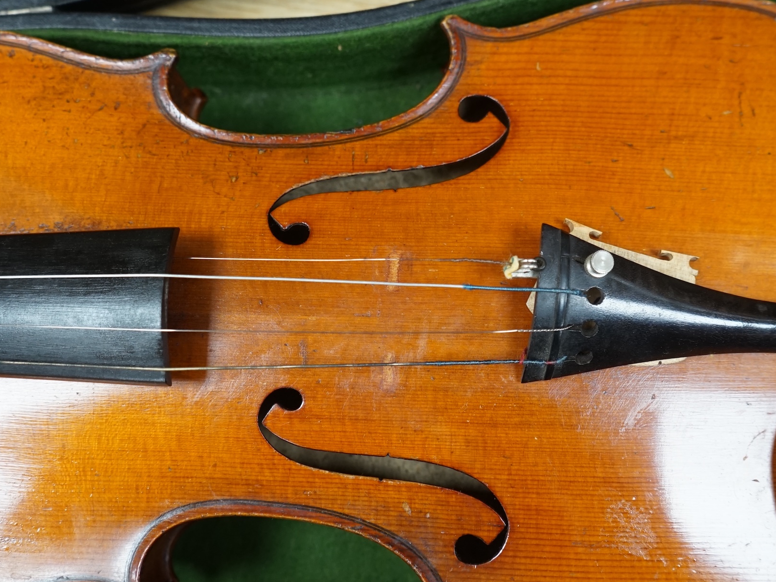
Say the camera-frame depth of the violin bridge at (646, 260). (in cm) about 25.5 centimetres
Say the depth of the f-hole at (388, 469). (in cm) about 26.6 centimetres
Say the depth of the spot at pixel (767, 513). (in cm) about 25.6 centimetres
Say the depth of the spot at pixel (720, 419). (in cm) about 25.7 centimetres
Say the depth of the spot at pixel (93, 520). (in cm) about 26.7 centimetres
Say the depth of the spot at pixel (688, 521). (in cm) about 25.6 centimetres
